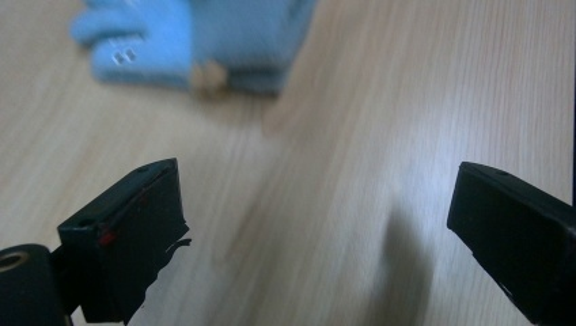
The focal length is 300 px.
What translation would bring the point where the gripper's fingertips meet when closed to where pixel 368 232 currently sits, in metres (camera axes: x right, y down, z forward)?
(0.023, 0.021, 0.006)

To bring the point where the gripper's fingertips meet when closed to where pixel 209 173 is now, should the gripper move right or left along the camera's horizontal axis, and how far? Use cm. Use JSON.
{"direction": "left", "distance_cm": 4.5}

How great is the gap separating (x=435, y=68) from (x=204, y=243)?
0.136 meters

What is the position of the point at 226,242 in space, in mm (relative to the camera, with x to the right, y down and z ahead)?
(-25, 32, 121)

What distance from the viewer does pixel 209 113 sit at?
144 mm

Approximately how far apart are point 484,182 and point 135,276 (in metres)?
0.089

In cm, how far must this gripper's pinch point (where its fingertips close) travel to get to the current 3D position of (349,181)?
2.2

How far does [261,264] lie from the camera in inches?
4.61

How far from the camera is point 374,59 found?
0.490 feet

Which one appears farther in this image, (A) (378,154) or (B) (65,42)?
(B) (65,42)

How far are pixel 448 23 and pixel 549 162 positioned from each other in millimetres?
83

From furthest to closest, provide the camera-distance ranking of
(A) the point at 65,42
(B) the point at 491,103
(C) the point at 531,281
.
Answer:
(A) the point at 65,42, (B) the point at 491,103, (C) the point at 531,281

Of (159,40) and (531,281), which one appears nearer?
(531,281)

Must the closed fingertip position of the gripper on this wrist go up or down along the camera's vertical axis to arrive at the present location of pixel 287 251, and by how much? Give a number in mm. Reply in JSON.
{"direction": "down", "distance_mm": 28}

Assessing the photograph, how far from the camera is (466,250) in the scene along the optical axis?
0.114 m

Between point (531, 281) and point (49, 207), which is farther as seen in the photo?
point (49, 207)

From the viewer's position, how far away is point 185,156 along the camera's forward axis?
5.36 inches

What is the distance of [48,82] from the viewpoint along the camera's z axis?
0.520ft

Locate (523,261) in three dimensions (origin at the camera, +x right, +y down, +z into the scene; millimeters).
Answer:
(55, 23, 68)

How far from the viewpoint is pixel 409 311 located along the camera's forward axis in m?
0.108

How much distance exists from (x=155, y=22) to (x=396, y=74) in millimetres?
124

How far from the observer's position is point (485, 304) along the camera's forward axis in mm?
107

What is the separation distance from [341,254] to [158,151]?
9.5cm

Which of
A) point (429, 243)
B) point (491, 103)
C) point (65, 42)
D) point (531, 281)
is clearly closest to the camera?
point (531, 281)

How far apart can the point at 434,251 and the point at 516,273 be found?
4.6 centimetres

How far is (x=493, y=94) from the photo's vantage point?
138mm

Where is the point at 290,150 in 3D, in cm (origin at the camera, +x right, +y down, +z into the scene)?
(0.1, -0.6, 13.4)
